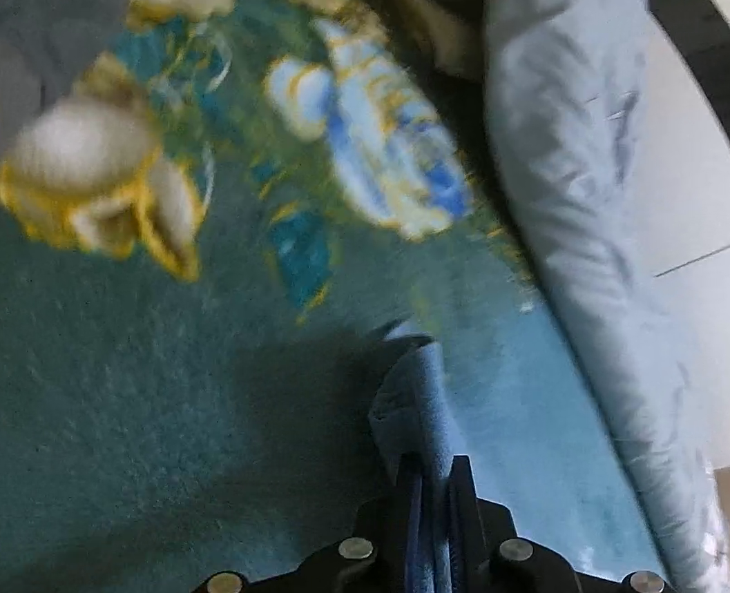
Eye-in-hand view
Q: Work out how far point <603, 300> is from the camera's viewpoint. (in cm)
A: Depth: 35.5 cm.
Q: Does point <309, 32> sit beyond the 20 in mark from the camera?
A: no
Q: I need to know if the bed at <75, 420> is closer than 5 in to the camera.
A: yes
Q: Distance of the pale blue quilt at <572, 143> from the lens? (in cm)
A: Around 32.9 cm.
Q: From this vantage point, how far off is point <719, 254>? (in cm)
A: 115.7 cm.
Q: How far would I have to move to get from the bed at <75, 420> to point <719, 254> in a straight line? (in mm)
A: That's roughly 1746 mm.
